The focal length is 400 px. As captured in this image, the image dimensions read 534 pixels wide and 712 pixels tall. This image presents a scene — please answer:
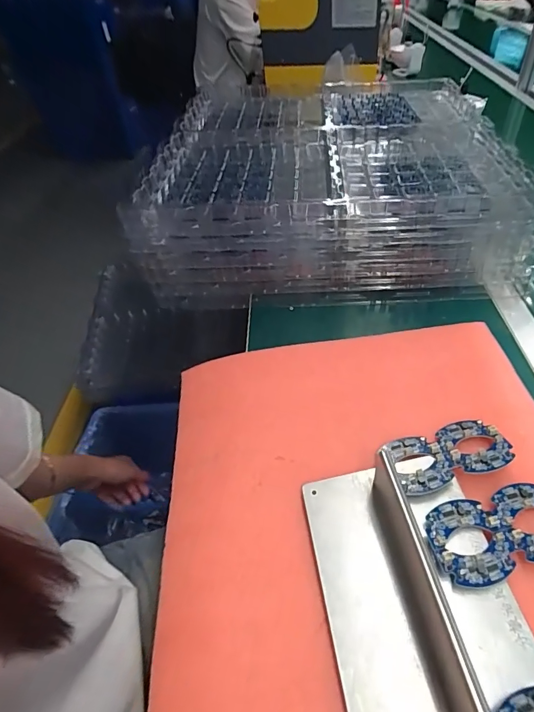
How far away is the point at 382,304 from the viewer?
0.560 metres

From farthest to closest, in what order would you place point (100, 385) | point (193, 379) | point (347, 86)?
point (100, 385)
point (347, 86)
point (193, 379)

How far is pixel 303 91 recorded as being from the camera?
89.3 centimetres

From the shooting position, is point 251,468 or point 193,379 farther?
point 193,379

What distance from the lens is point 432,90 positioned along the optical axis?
849 mm

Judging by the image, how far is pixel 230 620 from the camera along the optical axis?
308 millimetres

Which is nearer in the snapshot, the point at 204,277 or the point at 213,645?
the point at 213,645

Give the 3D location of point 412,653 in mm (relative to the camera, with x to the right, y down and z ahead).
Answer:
(102, 208, 265)

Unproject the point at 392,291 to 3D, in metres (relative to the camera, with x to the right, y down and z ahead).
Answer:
(0.180, -0.093, 0.548)

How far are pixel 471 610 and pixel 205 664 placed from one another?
197mm

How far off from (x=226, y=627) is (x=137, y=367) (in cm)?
88.3

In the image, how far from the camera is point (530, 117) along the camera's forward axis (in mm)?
1167

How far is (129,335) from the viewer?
1.196 meters

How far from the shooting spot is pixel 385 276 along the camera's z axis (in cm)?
53.4

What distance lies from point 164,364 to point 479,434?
2.932 feet

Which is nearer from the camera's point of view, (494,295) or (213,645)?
(213,645)

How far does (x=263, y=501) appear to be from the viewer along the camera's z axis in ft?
1.204

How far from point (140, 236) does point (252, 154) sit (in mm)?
286

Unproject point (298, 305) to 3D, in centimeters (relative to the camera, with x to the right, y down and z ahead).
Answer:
(4.8, -7.3, 57.1)

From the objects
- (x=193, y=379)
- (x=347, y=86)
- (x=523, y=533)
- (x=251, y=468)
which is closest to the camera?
(x=523, y=533)

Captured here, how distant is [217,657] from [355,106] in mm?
924

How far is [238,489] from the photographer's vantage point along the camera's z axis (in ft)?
1.253

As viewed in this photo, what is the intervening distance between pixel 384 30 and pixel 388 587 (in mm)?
1548
